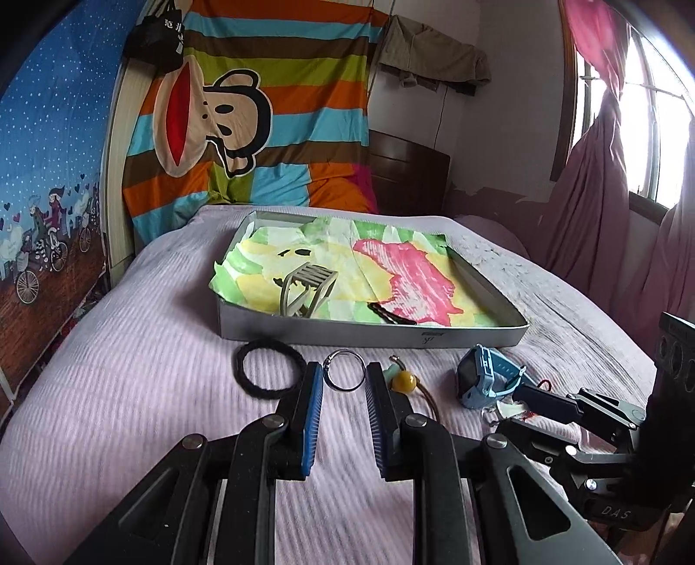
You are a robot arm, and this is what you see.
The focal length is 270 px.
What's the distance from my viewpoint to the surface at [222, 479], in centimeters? approx. 6.4 centimeters
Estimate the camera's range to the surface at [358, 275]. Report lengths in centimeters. approx. 34.3 centimeters
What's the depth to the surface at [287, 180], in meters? approx. 1.152 meters
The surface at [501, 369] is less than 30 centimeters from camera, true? yes
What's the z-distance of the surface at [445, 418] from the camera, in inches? approx. 7.4 inches
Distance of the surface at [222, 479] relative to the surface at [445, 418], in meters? approx. 0.175 meters
